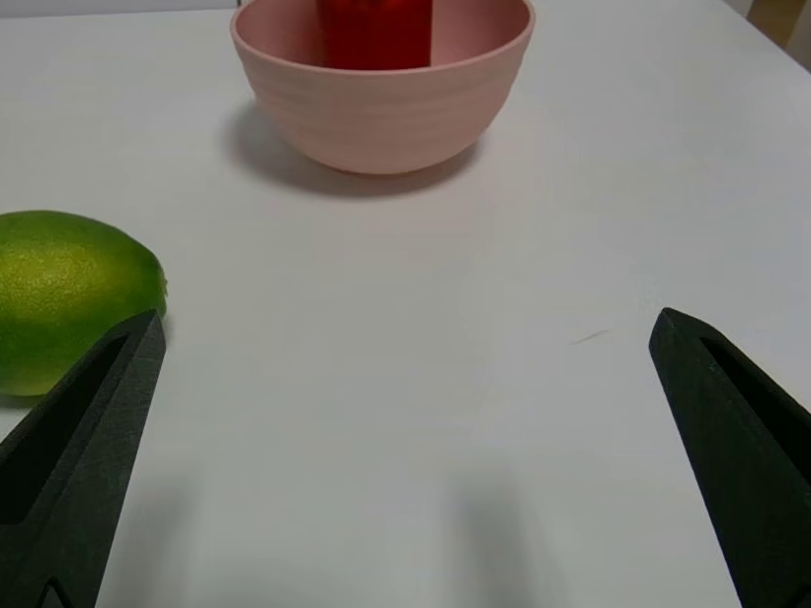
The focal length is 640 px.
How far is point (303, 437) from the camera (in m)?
0.23
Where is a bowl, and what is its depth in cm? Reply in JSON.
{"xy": [372, 122], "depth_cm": 28.6}
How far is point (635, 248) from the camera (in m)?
0.30
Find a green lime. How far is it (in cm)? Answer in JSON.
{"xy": [35, 277], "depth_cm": 21.1}
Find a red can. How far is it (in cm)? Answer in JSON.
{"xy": [377, 28], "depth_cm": 31.2}
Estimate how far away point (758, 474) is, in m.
0.08
